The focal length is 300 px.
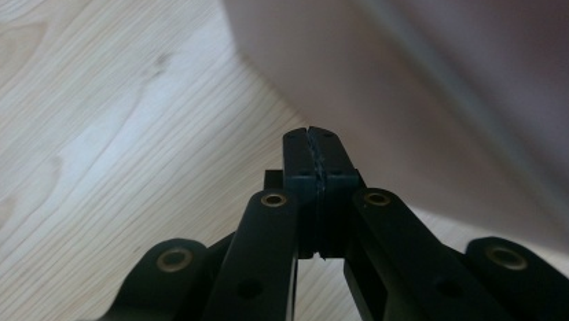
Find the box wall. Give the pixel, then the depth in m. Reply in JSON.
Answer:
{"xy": [436, 99], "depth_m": 0.182}

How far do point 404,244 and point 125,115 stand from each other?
0.164m

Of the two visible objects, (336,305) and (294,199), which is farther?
(336,305)

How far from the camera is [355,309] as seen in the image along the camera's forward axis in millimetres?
175

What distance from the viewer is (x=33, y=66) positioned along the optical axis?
168 millimetres

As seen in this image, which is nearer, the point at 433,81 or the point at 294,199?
the point at 294,199

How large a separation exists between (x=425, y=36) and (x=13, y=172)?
253mm

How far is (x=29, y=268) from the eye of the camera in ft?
0.543

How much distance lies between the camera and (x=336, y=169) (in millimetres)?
91

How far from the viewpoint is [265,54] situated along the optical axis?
0.577 ft

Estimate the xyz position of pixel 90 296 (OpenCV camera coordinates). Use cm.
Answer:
(-10.9, 7.7, 16.7)

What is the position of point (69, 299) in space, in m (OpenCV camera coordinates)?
(-0.120, 0.078, 0.167)

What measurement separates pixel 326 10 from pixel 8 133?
194mm

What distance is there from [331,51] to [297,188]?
11.9 cm

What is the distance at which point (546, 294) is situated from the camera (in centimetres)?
5.3

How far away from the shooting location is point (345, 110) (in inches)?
7.01

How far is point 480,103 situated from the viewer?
18.3 cm
